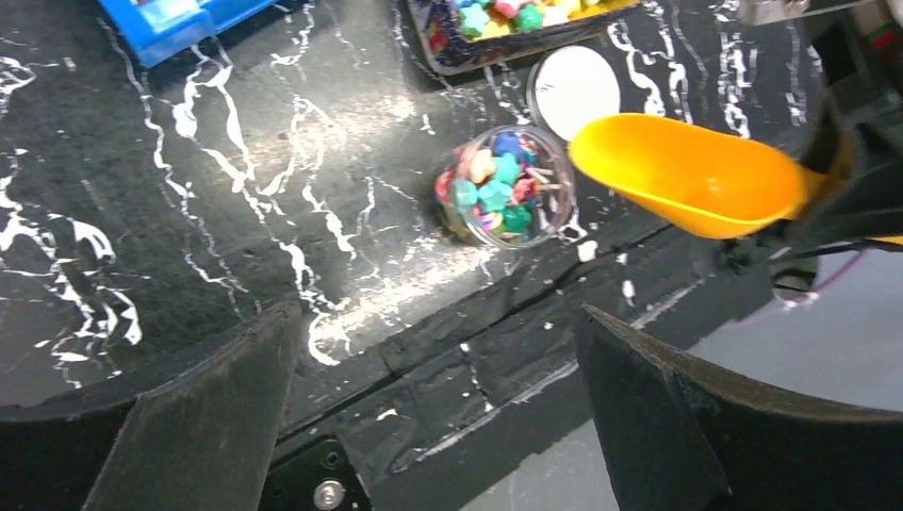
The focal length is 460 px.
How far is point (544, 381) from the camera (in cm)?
38.5
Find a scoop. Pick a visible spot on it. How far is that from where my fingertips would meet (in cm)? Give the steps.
Where the fingertips would meet: pixel (435, 314), depth ≈ 14.9 cm
Scoop: pixel (712, 180), depth ≈ 27.2 cm
Forward = object depth - fingertip depth = 27.2 - 14.9 = 12.3 cm
Right of the fingertips ≈ 16.3 cm
Down from the fingertips ≈ -6.5 cm
Straight-line distance = √(forward² + right² + down²) = √(12.3² + 16.3² + (-6.5)²) = 21.4 cm
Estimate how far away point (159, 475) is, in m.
0.08
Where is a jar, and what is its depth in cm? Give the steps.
Pixel: (506, 202)
Edge pixels: (434, 187), (573, 187)
Span in pixels = 573 - 434 = 139 px
True span ≈ 9.8 cm
Depth = focal length × true span / span in pixels = 460 × 9.8 / 139 = 32.4 cm
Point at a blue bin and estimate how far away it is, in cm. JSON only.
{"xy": [164, 26], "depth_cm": 23.0}
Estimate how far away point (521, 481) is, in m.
0.38
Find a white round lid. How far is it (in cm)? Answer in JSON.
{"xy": [575, 91], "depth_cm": 37.7}
